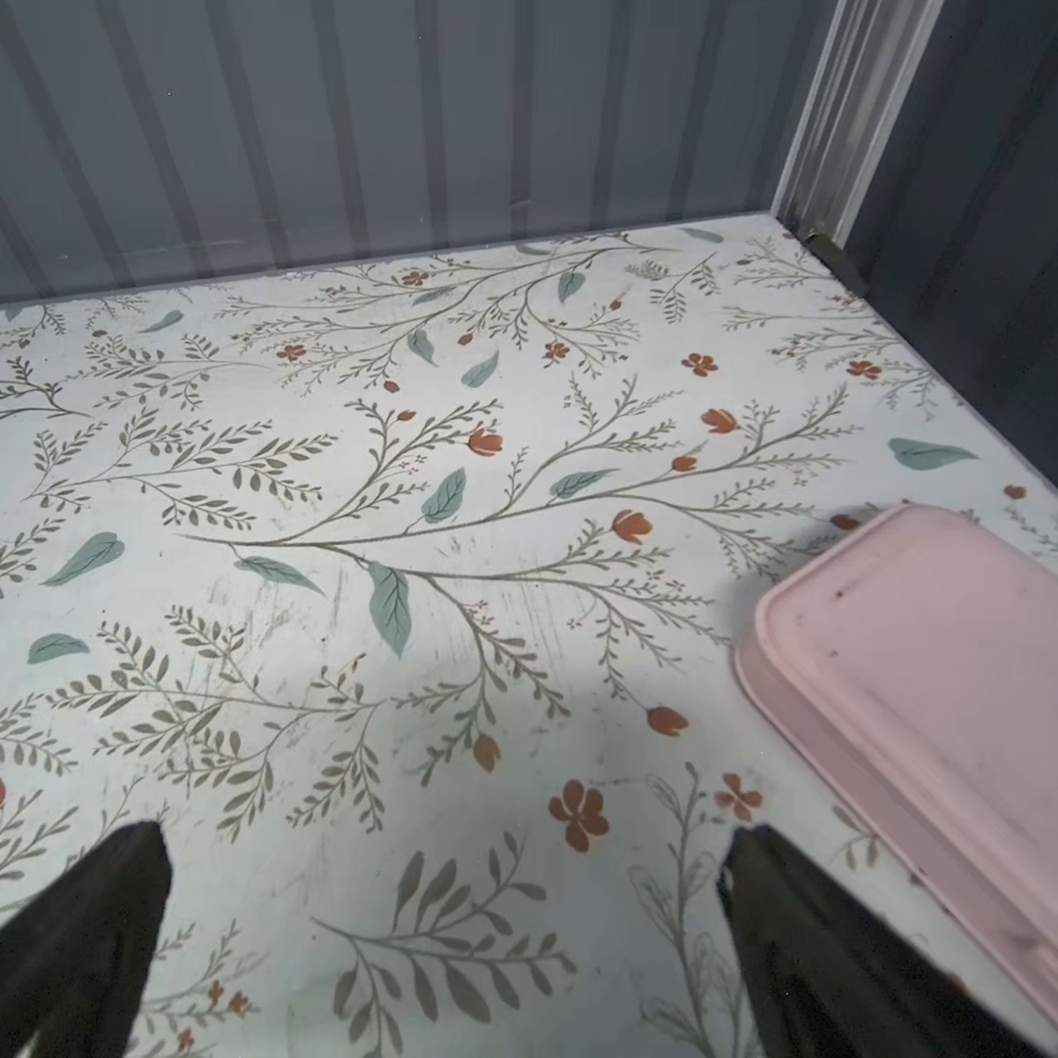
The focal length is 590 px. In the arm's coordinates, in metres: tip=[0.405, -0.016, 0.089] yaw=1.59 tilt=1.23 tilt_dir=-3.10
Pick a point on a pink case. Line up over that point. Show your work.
Pink case: pixel (1048, 759)
Where the gripper would land: (471, 957)
Gap right in the picture: about 0.145 m
Gap up in the picture: about 0.032 m
Picture right, in the arm's axes = (cos(yaw), sin(yaw)) = (cos(1.59), sin(1.59)) = (-0.019, 1.000)
Picture up, in the arm's axes = (-sin(yaw), cos(yaw)) = (-1.000, -0.019)
Move = gap right * picture right + gap up * picture up = 0.145 * (-0.019, 1.000) + 0.032 * (-1.000, -0.019) = (-0.035, 0.144) m
Target = tip + move = (0.405, -0.016) + (-0.035, 0.144) = (0.370, 0.128) m
Distance to move = sqrt((-0.035)^2 + 0.144^2) = 0.148 m
Already lined up (within 0.02 m)? 0.148 >= 0.02, so no
